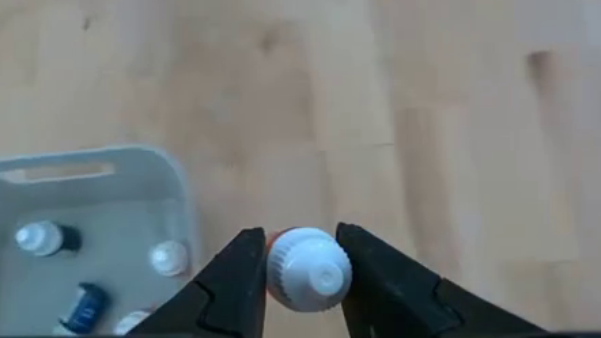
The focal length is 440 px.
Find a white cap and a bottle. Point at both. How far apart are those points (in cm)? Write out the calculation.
White cap: pixel (309, 259), depth ≈ 8.6 cm
Bottle: pixel (42, 238), depth ≈ 22.8 cm
Difference in the image plane ≈ 12.3 cm
Depth difference = 22.8 - 8.6 = 14.2 cm
Total distance = sqrt(difference in the image plane^2 + depth difference^2) = sqrt(12.3^2 + 14.2^2) = 18.8 cm
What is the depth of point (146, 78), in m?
0.30
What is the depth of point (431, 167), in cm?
26.3
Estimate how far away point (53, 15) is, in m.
0.32
